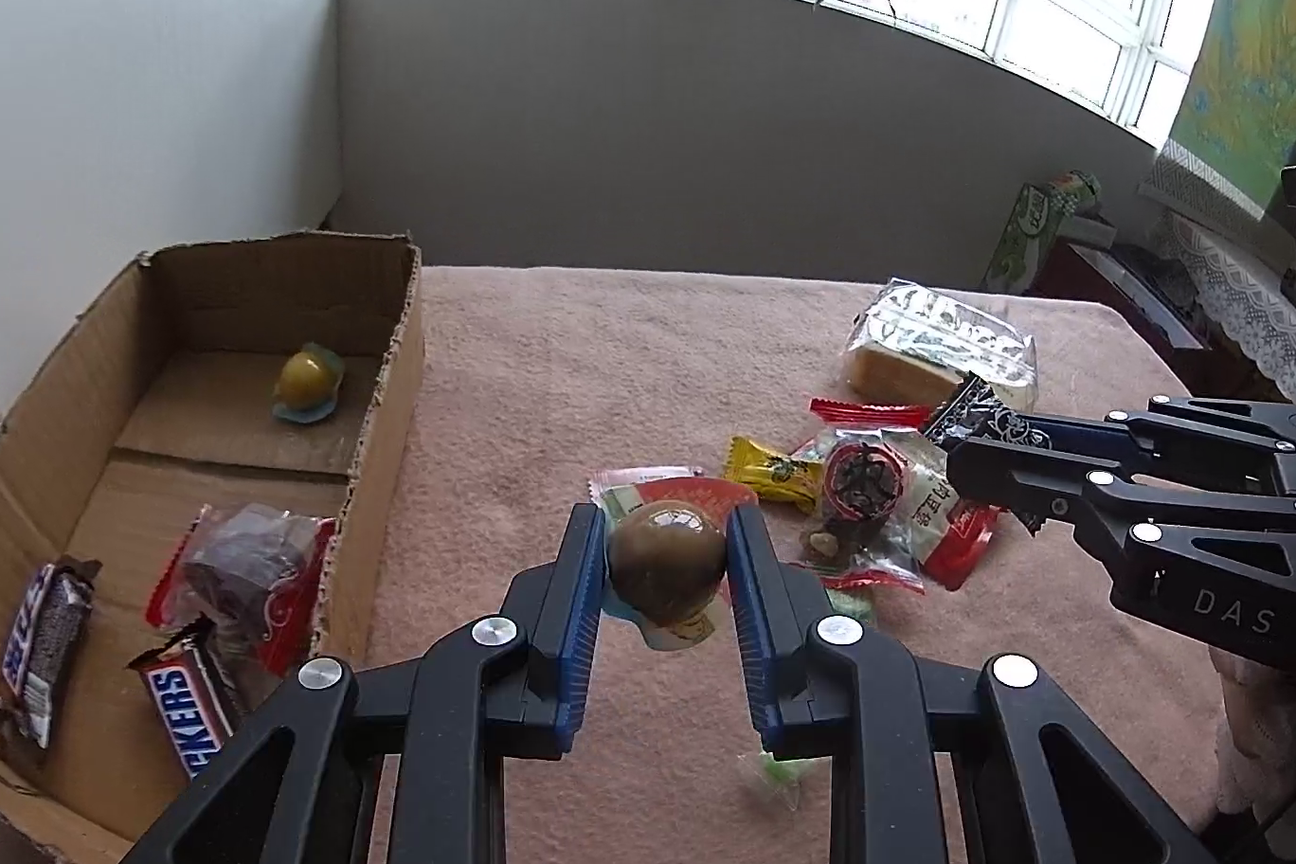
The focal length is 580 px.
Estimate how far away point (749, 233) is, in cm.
86.4
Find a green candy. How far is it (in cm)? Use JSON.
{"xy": [777, 773], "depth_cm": 14.0}
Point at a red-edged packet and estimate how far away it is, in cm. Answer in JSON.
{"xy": [246, 565], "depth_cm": 12.9}
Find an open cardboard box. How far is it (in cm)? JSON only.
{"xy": [374, 423], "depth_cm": 15.5}
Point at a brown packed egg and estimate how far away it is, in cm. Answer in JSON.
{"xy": [667, 563], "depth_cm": 10.8}
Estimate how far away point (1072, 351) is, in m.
0.397
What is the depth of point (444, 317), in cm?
30.0
